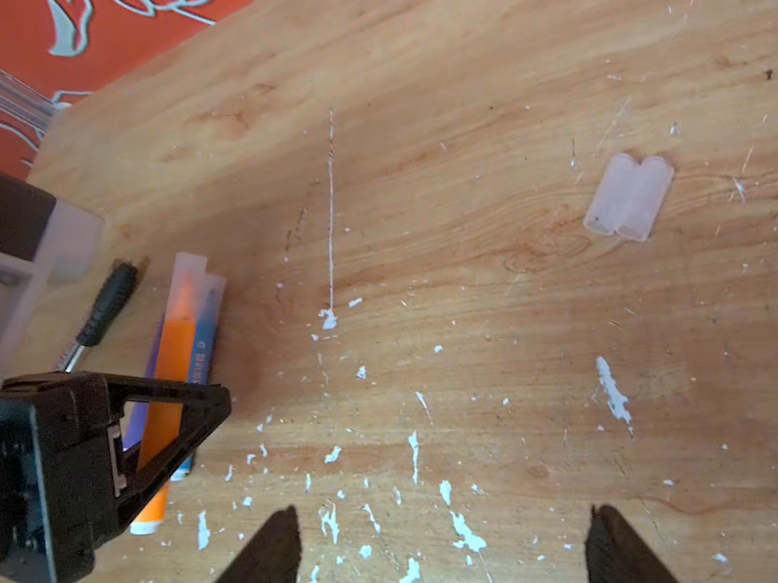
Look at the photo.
Operator: To fix the centring error on the translucent cap at 632,191, should the camera be rotated left or right?
1: right
2: left
Robot: 1
Operator: Turning the photo upside down by spinning it 180 degrees, on which side would the translucent cap at 632,191 appear, left or right?
1: left
2: right
Robot: 1
